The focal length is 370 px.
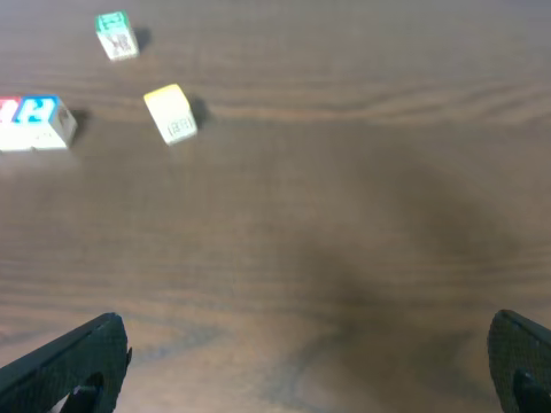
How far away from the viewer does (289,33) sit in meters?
0.400

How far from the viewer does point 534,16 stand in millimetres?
399

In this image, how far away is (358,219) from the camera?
0.908 feet

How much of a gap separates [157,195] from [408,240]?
194 millimetres

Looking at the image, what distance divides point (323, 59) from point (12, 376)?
36.9 cm

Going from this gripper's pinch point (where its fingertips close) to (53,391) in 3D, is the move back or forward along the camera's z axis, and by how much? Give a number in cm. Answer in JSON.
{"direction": "back", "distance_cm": 2.0}

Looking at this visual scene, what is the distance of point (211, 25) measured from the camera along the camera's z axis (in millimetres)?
414

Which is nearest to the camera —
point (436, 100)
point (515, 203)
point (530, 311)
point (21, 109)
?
point (530, 311)

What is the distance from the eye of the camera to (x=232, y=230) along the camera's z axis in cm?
27.9

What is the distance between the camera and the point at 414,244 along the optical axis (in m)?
0.263

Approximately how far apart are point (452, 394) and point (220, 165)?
0.756 ft

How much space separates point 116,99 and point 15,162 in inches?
3.91

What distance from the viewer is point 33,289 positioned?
0.265 meters

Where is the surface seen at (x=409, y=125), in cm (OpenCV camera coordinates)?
(11.9, -7.2, 32.2)

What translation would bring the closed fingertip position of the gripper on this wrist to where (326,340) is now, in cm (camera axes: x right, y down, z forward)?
(2.6, 5.0, 13.9)

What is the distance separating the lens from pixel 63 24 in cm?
42.6

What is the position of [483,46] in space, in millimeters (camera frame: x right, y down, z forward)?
(220, -169, 375)

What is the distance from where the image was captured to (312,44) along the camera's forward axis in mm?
389

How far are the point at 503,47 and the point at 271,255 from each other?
334 millimetres

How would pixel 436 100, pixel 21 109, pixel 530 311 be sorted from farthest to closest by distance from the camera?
pixel 436 100, pixel 21 109, pixel 530 311

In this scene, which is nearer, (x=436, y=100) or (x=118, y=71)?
(x=436, y=100)

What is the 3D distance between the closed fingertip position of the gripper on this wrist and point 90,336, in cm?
4.9

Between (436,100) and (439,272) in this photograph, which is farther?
(436,100)

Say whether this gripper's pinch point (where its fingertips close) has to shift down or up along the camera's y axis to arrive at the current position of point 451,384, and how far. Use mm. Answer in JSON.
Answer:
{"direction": "down", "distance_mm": 73}

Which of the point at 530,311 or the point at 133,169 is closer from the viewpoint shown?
the point at 530,311

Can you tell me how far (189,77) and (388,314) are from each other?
28.4 cm

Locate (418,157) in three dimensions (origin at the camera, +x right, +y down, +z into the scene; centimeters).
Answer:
(12.0, -4.1, 30.4)
